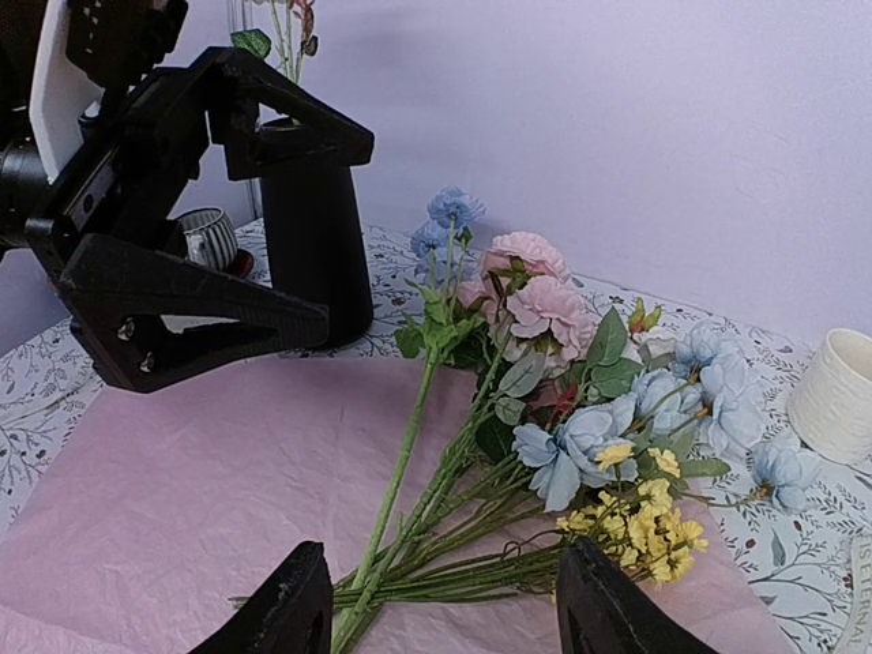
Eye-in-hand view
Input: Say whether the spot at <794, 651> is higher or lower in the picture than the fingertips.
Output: Lower
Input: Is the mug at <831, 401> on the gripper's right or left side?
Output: Right
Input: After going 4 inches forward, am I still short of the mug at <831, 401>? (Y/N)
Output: Y
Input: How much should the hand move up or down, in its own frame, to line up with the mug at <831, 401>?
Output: 3.6 inches down
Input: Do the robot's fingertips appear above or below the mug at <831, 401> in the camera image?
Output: Below
